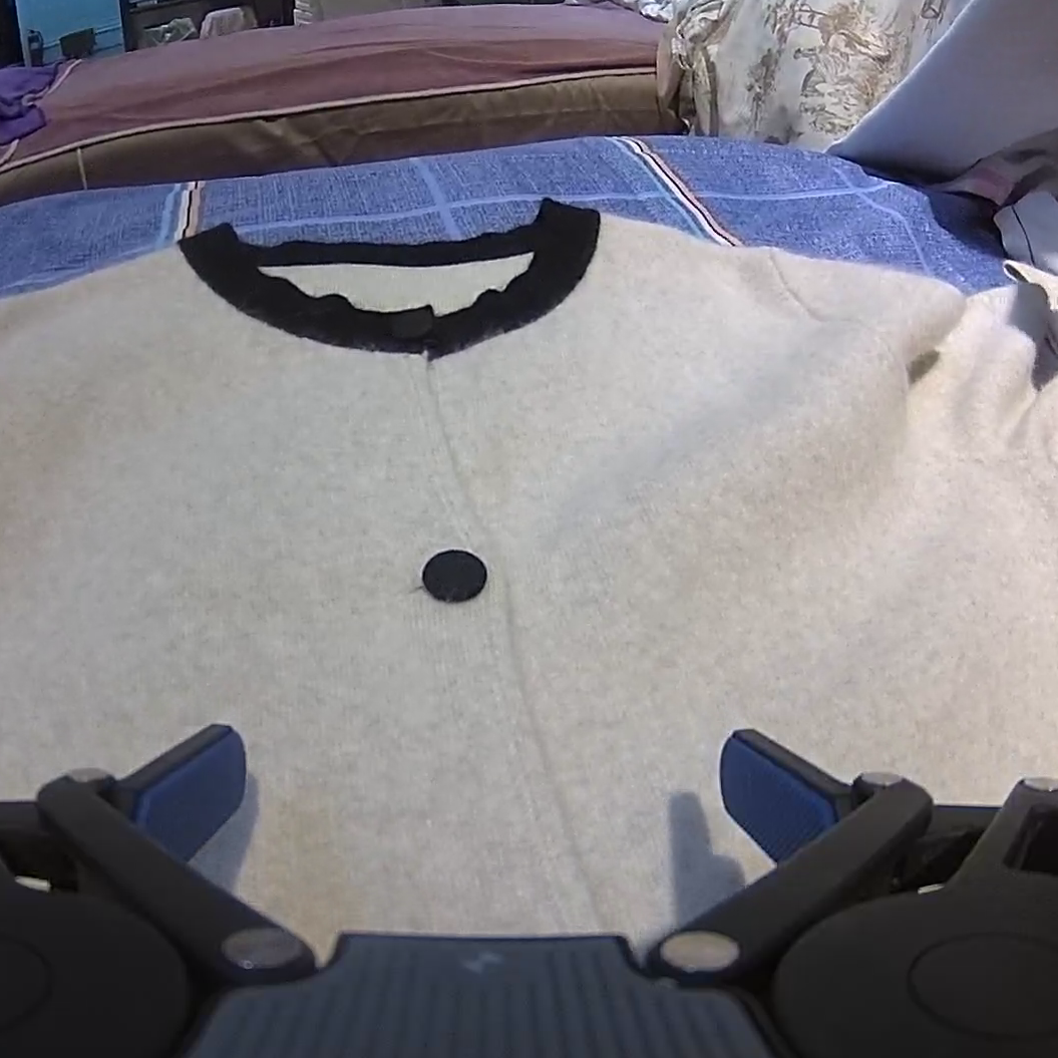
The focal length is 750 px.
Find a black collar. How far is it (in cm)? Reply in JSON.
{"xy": [393, 305], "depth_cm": 31.9}
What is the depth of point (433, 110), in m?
0.815
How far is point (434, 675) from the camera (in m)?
0.192
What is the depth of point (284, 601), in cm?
20.6
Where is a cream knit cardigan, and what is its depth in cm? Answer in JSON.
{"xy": [293, 470], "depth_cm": 24.3}
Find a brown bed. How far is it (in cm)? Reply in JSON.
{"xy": [323, 99], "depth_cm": 76.1}
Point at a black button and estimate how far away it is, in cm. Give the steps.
Pixel: (455, 576)
Opposite edges: (420, 576), (487, 576)
Span in the image = 487 − 420 = 67 px
True span ≈ 1.9 cm
Distance = focal length × true span / span in the image = 750 × 1.9 / 67 = 21.3 cm
